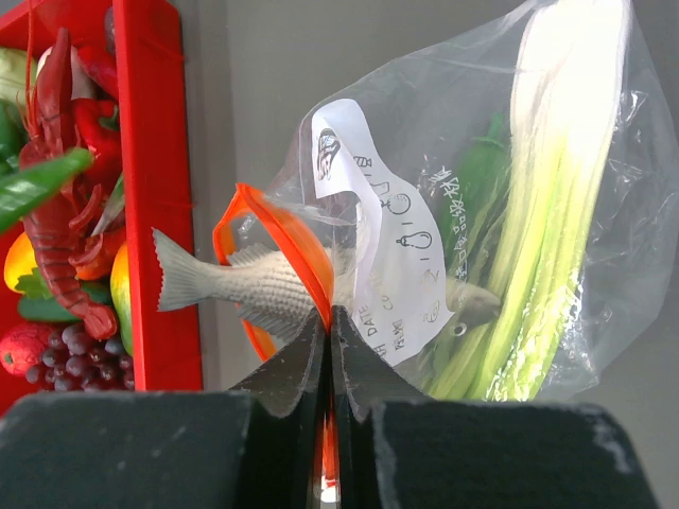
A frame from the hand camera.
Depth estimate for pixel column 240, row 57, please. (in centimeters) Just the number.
38
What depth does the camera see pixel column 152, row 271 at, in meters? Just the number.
0.34
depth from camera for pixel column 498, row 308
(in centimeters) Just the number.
24
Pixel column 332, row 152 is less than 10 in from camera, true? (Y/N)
Y
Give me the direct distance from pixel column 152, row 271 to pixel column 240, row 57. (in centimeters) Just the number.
21
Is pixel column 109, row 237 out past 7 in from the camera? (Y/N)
Y
